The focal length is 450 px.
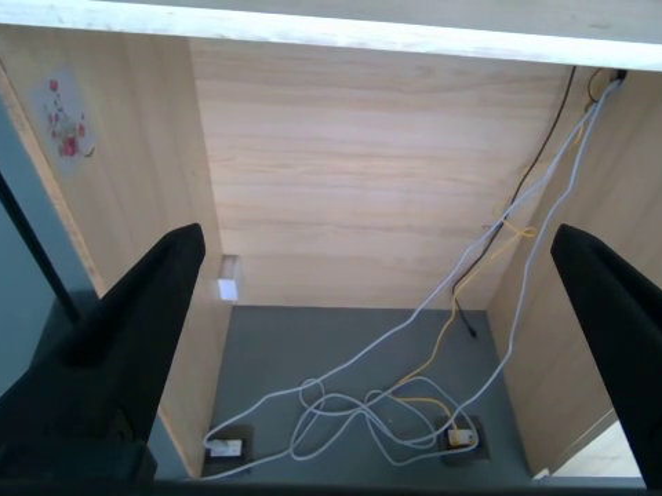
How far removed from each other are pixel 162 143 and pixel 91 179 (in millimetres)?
217

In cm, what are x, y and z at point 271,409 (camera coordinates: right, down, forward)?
(-13.7, 37.9, 107.3)

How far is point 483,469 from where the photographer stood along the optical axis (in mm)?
1019

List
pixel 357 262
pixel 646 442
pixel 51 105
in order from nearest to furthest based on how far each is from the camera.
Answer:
pixel 646 442 < pixel 51 105 < pixel 357 262

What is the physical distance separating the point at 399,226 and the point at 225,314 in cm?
48.1

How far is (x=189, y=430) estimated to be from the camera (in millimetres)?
862

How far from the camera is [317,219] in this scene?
3.411ft

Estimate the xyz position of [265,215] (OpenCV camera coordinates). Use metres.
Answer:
(-0.142, -0.069, 1.030)

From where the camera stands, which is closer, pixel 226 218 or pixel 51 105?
pixel 51 105

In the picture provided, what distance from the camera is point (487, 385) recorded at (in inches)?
44.57

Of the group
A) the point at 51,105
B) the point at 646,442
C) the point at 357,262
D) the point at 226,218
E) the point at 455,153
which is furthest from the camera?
the point at 357,262

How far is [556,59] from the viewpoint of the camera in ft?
1.000

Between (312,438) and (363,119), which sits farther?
(312,438)

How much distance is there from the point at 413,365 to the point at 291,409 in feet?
1.052

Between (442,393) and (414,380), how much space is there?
0.237 ft

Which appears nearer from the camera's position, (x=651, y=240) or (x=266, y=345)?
(x=651, y=240)

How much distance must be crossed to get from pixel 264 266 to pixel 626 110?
31.96 inches

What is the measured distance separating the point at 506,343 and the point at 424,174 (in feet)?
1.659

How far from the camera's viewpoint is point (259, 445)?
1.024 meters

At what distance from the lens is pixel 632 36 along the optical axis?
300 mm

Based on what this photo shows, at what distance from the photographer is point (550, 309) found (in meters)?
0.958

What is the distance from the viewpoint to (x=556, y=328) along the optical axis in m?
0.933

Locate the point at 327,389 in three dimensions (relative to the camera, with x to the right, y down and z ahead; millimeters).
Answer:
(-6, 345, 1113)
